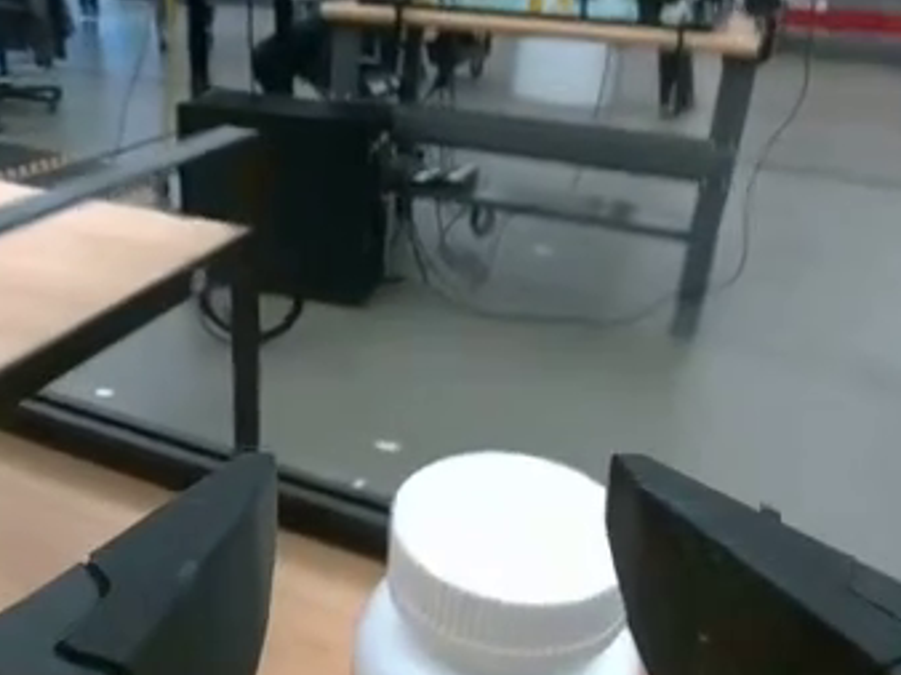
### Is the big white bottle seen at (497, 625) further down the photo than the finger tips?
Yes.

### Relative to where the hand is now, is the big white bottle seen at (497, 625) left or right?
right

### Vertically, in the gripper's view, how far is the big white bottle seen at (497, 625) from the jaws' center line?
Nudge it 2.1 in down.

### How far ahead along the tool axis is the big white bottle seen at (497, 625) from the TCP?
Roughly 1.6 in ahead of the tips.

